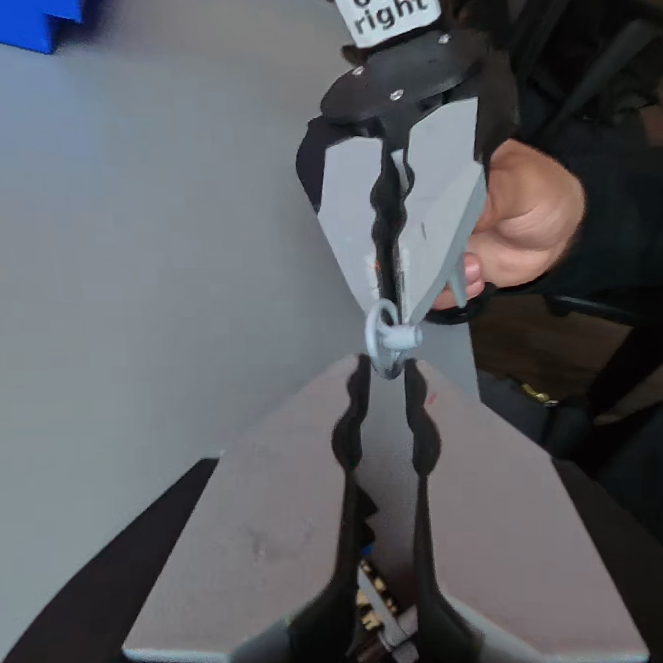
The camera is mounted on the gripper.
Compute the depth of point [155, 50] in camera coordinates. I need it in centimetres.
The depth is 39.2 centimetres.
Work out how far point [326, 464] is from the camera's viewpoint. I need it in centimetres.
9.2 centimetres from the camera.
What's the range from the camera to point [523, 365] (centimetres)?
It's about 127.4 centimetres away.
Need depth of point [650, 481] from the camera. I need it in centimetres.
Maybe 26.6 centimetres.
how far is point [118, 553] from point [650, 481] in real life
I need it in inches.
Estimated: 11.4 inches.
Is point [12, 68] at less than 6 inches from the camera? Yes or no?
No
